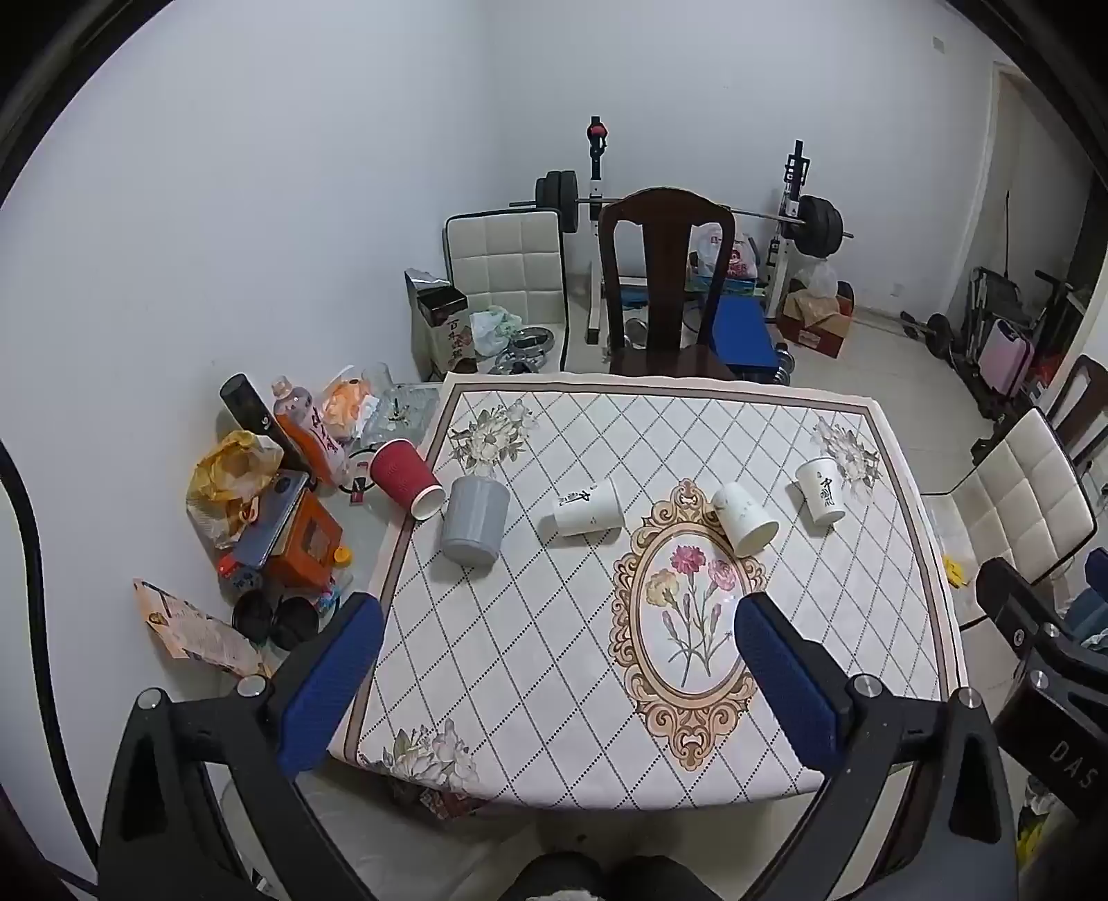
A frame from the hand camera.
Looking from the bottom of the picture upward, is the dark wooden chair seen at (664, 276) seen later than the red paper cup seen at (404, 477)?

yes

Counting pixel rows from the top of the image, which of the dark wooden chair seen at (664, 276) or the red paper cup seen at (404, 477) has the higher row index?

the red paper cup

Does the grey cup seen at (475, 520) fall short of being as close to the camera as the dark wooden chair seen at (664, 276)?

no

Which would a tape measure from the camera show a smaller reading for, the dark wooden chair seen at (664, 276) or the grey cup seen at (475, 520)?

the grey cup

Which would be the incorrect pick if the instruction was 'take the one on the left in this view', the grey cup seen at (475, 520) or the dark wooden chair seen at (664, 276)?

the dark wooden chair

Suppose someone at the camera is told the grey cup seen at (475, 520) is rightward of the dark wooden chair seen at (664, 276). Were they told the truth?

no

